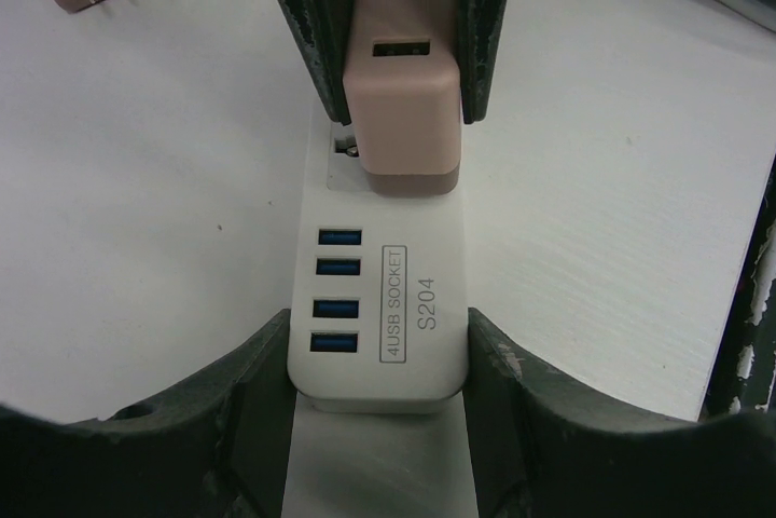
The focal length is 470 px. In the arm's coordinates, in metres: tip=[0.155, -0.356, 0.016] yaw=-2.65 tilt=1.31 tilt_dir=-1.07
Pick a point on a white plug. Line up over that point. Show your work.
White plug: at (378, 360)
Where the gripper would land: (381, 318)
Gap right in the image ≈ 0.000 m
Gap up in the image ≈ -0.018 m
Image right, in the arm's axes = (cos(yaw), sin(yaw)) = (cos(-2.65), sin(-2.65)) = (-0.882, -0.472)
Image up, in the arm's axes = (-sin(yaw), cos(yaw)) = (0.472, -0.882)
Move = gap right × image right + gap up × image up = 0.000 × (-0.882, -0.472) + (-0.018) × (0.472, -0.882) = (-0.008, 0.016) m
Goal = tip + move = (0.155, -0.356) + (-0.008, 0.016) = (0.147, -0.340) m
Length of the move = √((-0.008)² + 0.016²) = 0.018 m
Already lined up (within 0.02 m)? 0.018 < 0.02, so yes
